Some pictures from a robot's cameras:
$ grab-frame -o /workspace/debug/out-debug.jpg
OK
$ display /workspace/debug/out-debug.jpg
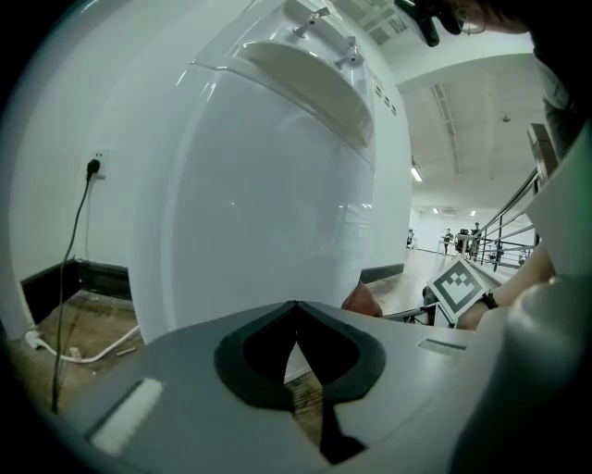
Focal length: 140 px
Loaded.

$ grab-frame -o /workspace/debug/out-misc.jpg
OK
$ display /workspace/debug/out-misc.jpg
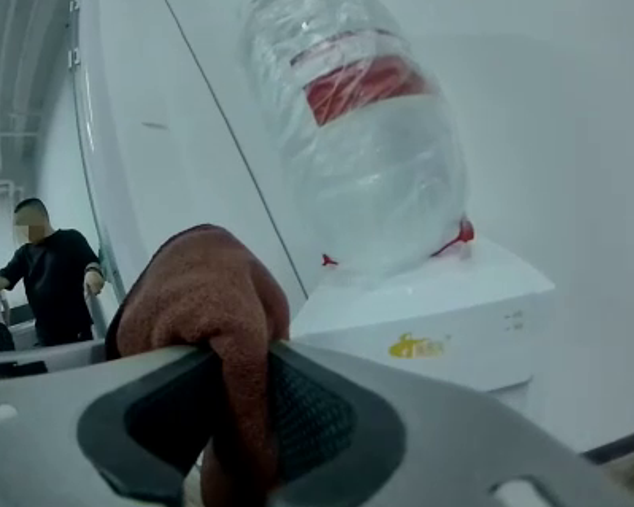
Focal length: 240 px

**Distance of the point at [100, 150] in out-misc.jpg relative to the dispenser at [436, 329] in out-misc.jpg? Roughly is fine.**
78 cm.

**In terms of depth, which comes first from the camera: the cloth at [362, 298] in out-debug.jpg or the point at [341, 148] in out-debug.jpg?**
The point at [341, 148] in out-debug.jpg.

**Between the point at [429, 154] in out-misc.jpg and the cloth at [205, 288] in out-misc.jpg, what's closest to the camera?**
The cloth at [205, 288] in out-misc.jpg.

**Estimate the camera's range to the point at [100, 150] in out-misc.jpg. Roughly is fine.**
43 cm.

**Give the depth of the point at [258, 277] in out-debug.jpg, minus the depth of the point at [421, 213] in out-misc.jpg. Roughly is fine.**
-15 cm.

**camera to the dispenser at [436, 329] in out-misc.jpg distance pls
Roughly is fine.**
23 cm.

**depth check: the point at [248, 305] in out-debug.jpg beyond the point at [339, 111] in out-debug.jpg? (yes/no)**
No.

